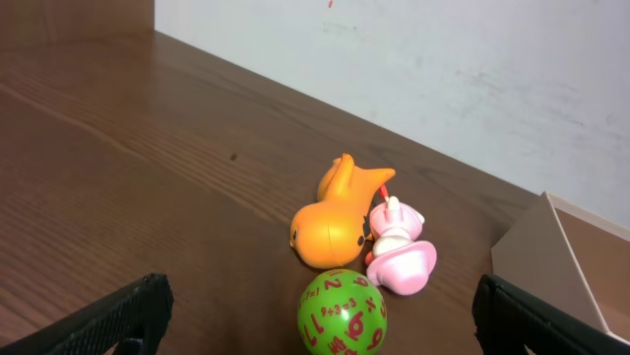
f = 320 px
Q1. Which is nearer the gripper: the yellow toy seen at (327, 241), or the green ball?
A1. The green ball.

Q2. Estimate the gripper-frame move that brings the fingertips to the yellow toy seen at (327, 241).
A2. Right 0.008 m; down 0.097 m; forward 0.153 m.

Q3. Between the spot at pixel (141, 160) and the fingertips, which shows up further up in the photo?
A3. The spot at pixel (141, 160).

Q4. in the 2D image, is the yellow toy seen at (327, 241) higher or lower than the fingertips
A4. Higher.

